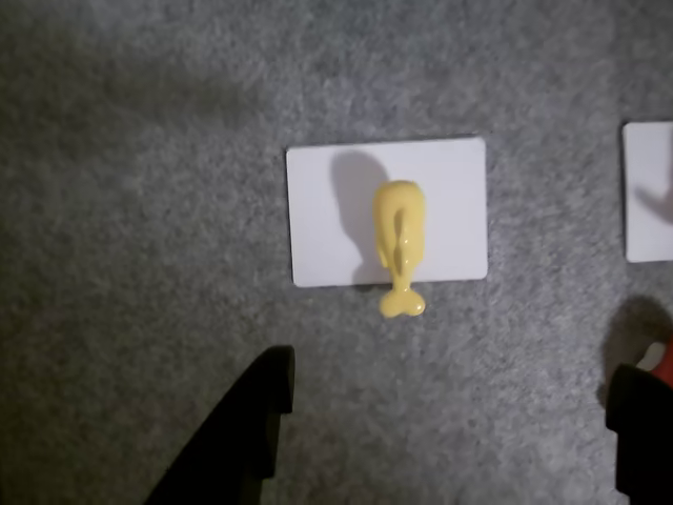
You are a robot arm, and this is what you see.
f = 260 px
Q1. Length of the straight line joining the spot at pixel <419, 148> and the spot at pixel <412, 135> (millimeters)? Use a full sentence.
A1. The spot at pixel <412, 135> lies at a distance from the spot at pixel <419, 148> of about 14 mm.

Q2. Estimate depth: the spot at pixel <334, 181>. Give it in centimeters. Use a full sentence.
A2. The distance from the camera to the spot at pixel <334, 181> is 24.4 cm.

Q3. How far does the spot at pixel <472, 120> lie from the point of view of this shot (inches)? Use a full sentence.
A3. The z-distance from the camera to the spot at pixel <472, 120> is 9.4 in.

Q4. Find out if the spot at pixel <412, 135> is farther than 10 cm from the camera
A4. yes

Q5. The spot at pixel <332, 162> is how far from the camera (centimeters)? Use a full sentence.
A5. The spot at pixel <332, 162> is at a depth of 24.2 cm.

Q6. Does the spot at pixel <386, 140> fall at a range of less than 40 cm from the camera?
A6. yes

